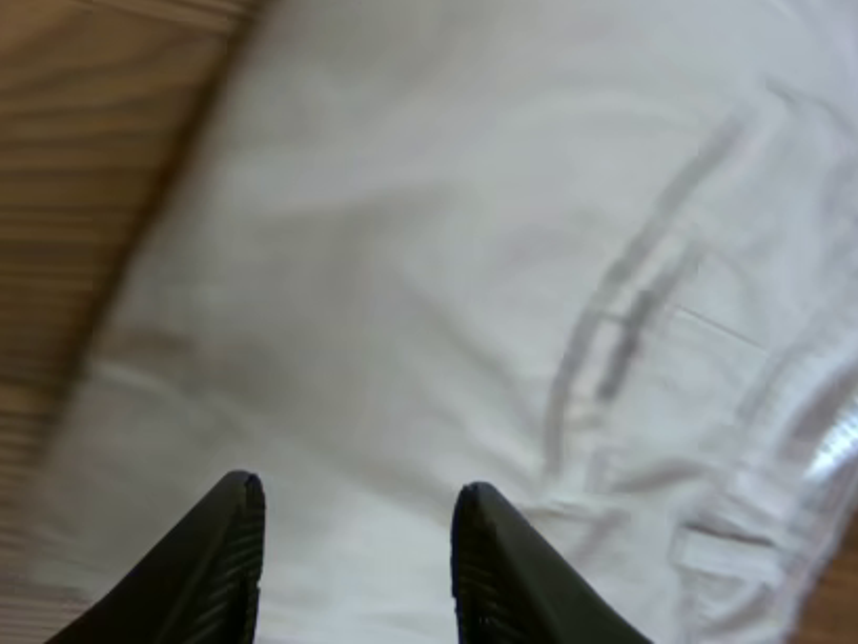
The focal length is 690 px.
Question: Is the cloth at 587,243 leftward or rightward of the gripper? Format: JSON
Answer: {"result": "right"}

Question: Would moving the gripper 0.3 meters in its pointing direction leave it still before the cloth at 587,243? Format: JSON
Answer: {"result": false}

